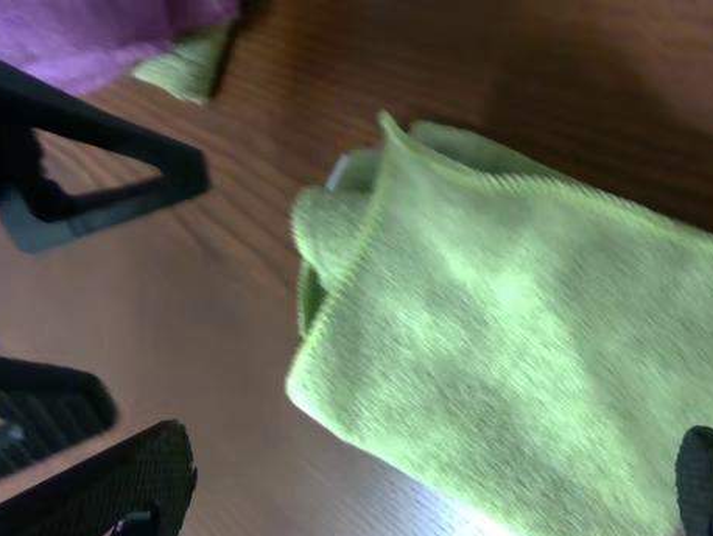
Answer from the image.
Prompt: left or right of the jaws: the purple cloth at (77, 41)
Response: For the purple cloth at (77, 41), it's left.

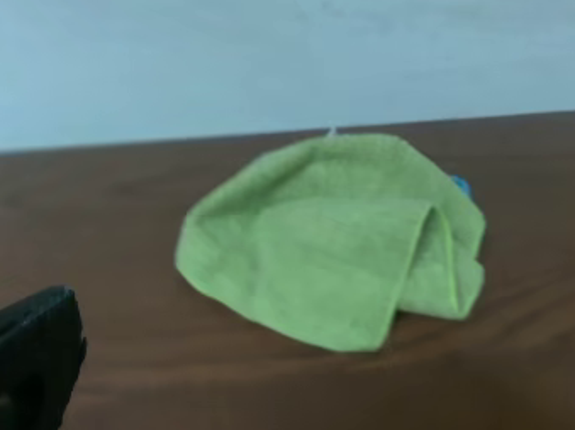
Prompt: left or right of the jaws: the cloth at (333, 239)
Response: For the cloth at (333, 239), it's left.

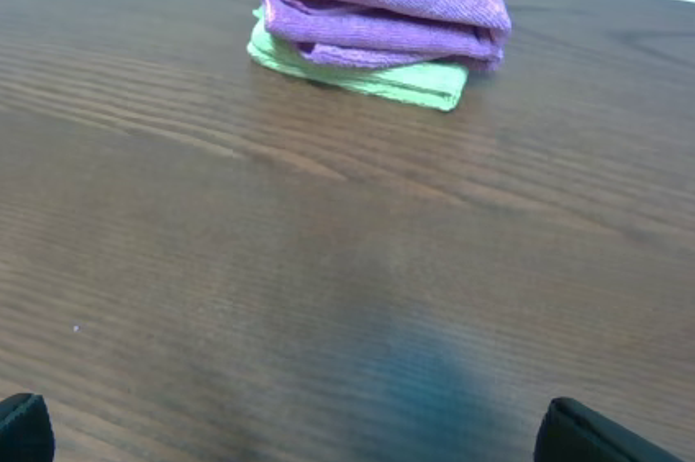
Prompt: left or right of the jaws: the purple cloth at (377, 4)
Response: For the purple cloth at (377, 4), it's right.

